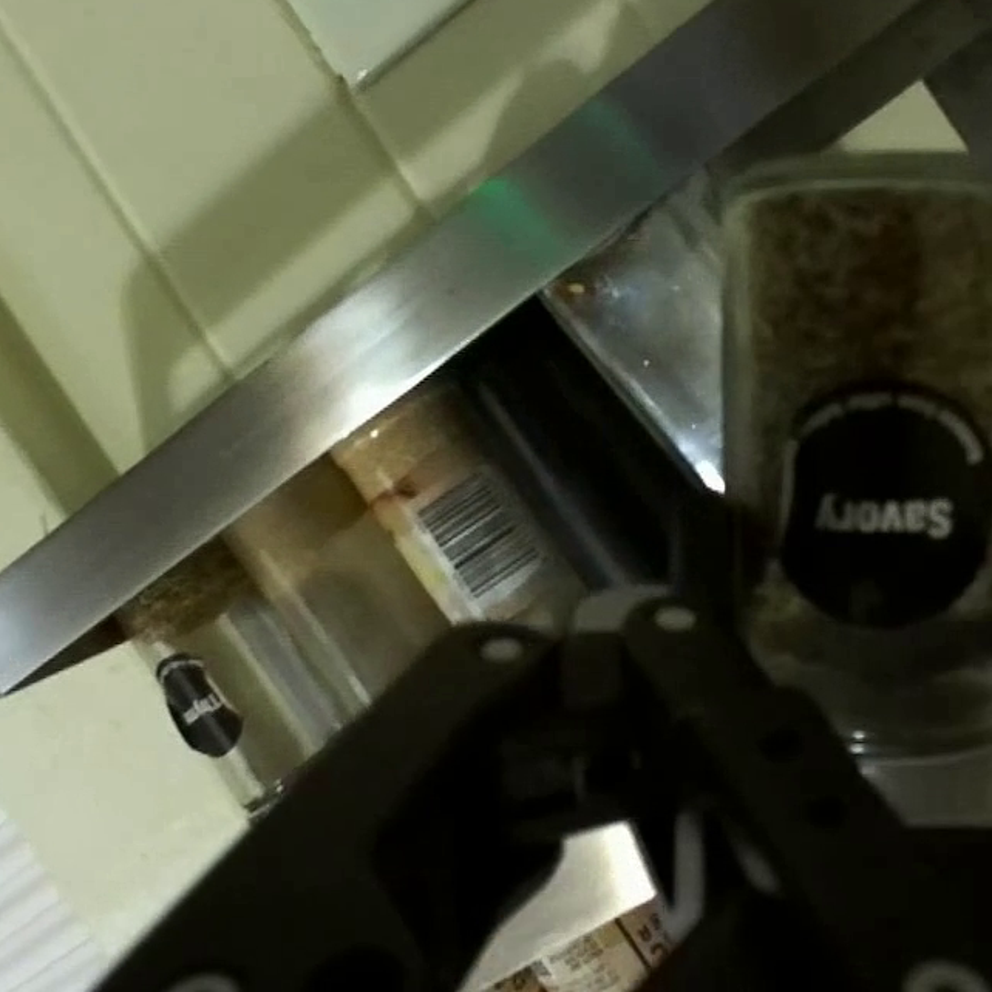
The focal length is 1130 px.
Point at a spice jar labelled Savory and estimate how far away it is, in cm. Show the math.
Position in the image: (881, 260)
Edges: (880, 156), (880, 753)
Apparent size = 753 - 156 = 597 px
Real size ~ 7.5 cm
Depth = focal length * real size / apparent size = 1130 * 7.5 / 597 = 14.2 cm
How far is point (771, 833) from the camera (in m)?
0.085
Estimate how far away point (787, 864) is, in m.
0.081
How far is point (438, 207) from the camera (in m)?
0.331
